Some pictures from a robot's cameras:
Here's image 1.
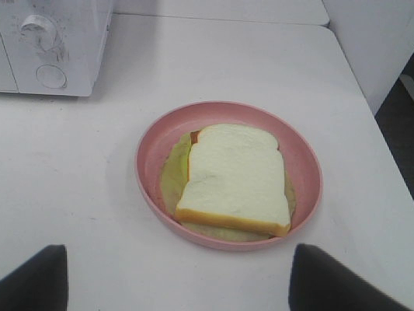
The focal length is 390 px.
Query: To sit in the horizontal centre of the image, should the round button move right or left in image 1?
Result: Right.
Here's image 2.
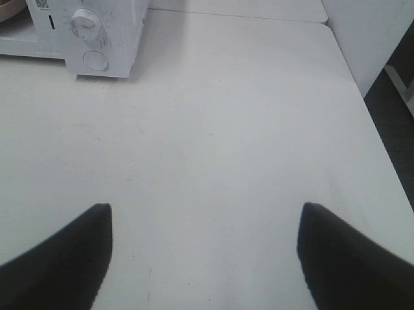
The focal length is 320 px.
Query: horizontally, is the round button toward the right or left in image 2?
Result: Left.
